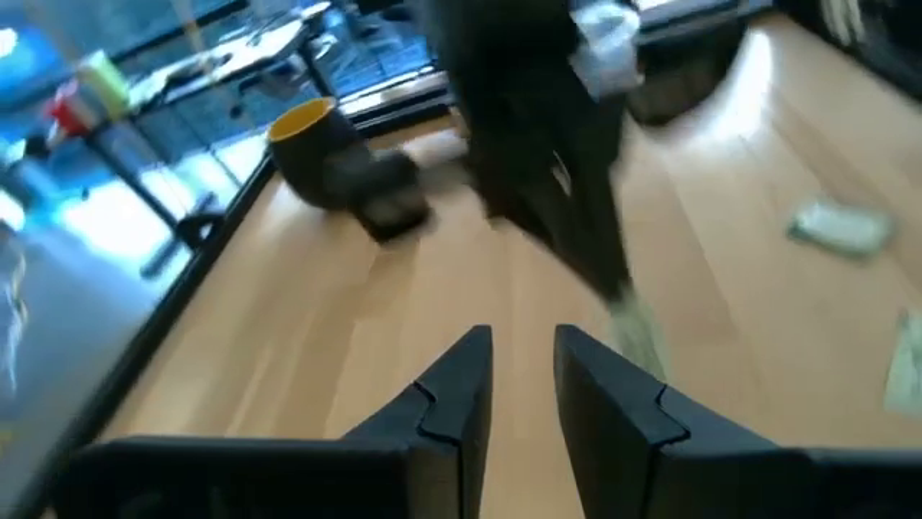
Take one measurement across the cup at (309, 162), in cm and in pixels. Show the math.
Physical span ≈ 9.5 cm
Opposite edges: (285, 180), (354, 131)
Apparent span = √((354 − 285)² + (180 − 131)²) = 85 px
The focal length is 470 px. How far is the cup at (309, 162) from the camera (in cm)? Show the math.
Distance from the camera = focal length × physical span ÷ apparent span = 470 × 9.5 ÷ 85 = 52.5 cm
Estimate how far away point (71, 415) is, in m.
0.421
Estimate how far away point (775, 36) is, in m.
0.518
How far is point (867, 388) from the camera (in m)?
0.237
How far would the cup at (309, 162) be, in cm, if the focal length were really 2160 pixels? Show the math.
Distance from the camera = focal length × physical span ÷ apparent span = 2160 × 9.5 ÷ 85 = 241.4 cm
